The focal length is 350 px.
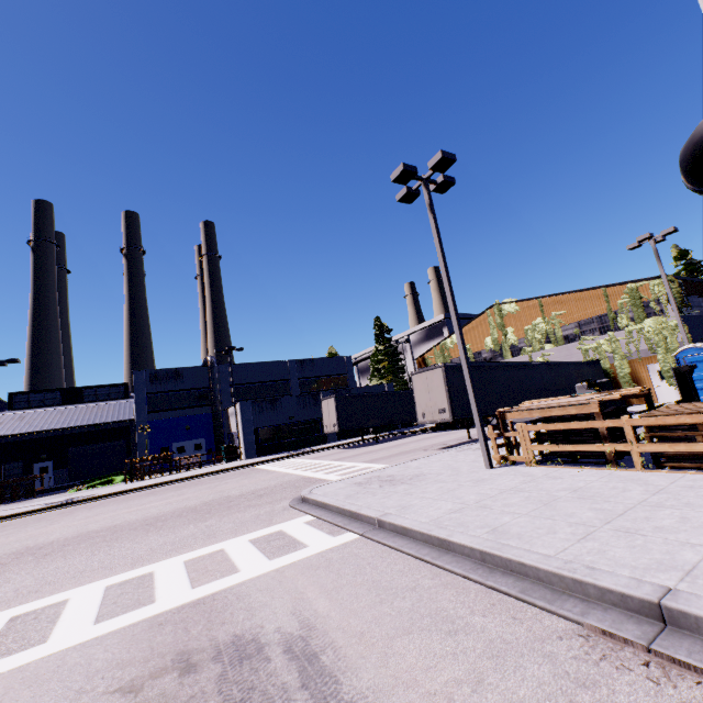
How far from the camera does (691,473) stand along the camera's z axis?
22.8 ft

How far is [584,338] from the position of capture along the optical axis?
25609 millimetres

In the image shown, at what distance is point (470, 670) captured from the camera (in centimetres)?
329

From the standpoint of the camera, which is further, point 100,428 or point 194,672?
point 100,428

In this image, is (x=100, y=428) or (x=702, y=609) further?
(x=100, y=428)

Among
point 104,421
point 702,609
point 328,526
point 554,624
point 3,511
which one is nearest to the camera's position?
point 702,609

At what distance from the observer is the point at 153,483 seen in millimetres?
22969

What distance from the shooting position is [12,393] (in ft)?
124

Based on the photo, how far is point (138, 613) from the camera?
559 centimetres

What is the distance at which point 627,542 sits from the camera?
4.66 meters

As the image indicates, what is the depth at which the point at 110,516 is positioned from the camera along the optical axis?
48.9ft

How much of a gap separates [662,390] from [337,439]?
25409mm

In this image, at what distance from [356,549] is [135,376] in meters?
35.1

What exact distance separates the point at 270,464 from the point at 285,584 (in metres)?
21.0

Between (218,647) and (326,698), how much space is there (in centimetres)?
182

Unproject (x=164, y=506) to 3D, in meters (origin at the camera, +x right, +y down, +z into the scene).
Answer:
(-8.04, 6.67, 15.09)

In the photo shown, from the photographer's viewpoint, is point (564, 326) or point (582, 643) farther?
point (564, 326)

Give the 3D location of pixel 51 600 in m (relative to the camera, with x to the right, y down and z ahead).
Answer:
(-5.78, 4.78, 6.76)

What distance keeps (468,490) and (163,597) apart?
6.61 metres

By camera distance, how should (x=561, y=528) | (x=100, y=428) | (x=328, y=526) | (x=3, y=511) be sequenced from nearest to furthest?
(x=561, y=528)
(x=328, y=526)
(x=3, y=511)
(x=100, y=428)

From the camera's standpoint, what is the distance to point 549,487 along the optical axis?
7.67m

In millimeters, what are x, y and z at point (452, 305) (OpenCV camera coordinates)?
(3248, -1473, 11359)

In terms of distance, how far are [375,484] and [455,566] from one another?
5.88 m
